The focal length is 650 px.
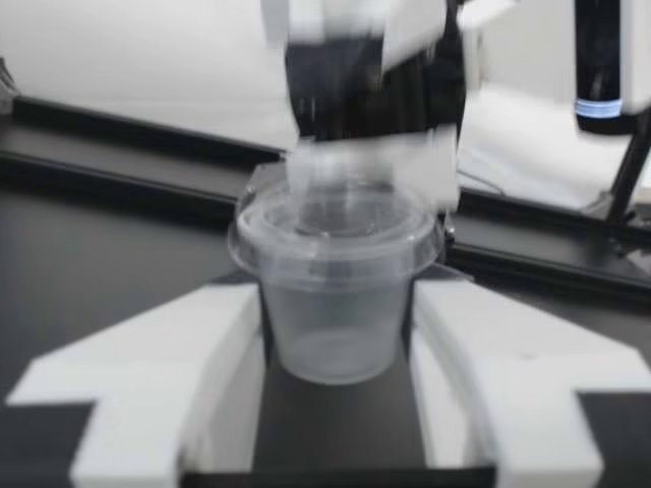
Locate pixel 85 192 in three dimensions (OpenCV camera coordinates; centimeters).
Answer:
(-22.9, -4.2, 57.3)

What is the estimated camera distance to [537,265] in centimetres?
59.8

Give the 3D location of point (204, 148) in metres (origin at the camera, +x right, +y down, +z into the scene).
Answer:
(-0.157, -0.103, 0.727)

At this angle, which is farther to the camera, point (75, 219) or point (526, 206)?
point (526, 206)

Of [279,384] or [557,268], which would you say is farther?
[557,268]

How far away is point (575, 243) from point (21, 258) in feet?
1.715

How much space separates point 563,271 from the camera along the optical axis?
598mm

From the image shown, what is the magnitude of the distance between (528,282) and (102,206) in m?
0.378

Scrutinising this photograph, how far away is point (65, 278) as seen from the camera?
0.446 metres

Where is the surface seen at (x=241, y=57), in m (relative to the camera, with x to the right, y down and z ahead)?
(-0.130, -0.229, 0.809)

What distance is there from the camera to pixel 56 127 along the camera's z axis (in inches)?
27.72

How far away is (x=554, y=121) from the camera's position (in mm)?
783

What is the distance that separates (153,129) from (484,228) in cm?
38.1

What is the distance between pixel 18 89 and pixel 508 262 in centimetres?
58.6

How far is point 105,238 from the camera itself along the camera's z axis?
1.659ft

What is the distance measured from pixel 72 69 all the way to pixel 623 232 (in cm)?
67.7

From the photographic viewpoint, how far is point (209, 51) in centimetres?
80.0

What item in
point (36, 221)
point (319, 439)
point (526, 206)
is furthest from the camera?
point (526, 206)

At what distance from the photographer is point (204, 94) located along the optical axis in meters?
0.826

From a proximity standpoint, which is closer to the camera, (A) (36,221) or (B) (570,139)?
(A) (36,221)

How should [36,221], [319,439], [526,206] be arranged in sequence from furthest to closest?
1. [526,206]
2. [36,221]
3. [319,439]

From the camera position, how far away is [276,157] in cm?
72.5

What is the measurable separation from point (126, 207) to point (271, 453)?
303 millimetres
